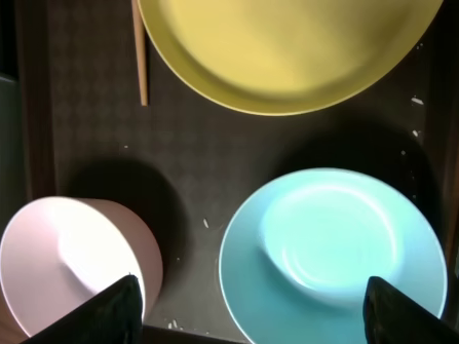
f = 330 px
### How far left or right, up or down, and forward or back must the fingertips move to reach the round yellow plate seen at (277, 56)?
0.018 m to the right / 0.056 m up / 0.154 m forward

### left or right for the light-blue bowl seen at (328, 230)
right

### Along the approach direction, how far must the gripper still advance to reach the light-blue bowl seen at (328, 230)?
0.115 m

